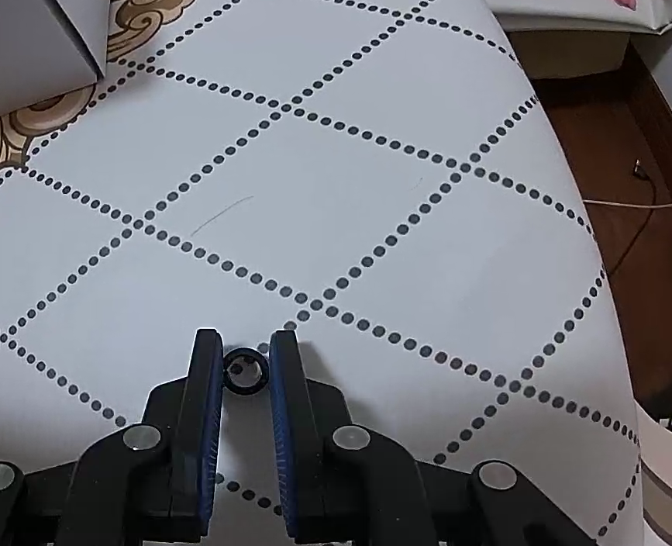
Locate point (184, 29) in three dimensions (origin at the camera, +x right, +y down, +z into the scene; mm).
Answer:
(-57, -96, 164)

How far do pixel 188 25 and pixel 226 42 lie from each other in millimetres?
21

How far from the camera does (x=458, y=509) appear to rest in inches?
2.77

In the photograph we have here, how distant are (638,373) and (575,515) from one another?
560 mm

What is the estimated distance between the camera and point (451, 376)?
0.423 feet

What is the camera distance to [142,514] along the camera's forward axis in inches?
2.48

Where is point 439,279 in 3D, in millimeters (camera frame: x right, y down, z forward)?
(30, 2, 136)

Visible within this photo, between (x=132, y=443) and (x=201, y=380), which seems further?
(x=201, y=380)

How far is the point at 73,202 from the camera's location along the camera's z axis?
0.144m

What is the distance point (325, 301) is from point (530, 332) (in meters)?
0.061

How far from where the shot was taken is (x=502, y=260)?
0.137m

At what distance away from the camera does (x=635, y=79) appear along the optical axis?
0.604m

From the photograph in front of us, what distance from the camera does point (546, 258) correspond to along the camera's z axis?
0.137 meters

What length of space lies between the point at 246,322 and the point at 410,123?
8.2 cm

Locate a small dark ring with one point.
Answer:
(246,372)

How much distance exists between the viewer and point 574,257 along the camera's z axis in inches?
5.37

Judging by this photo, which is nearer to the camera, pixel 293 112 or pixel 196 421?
pixel 196 421

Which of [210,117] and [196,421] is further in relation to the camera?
[210,117]
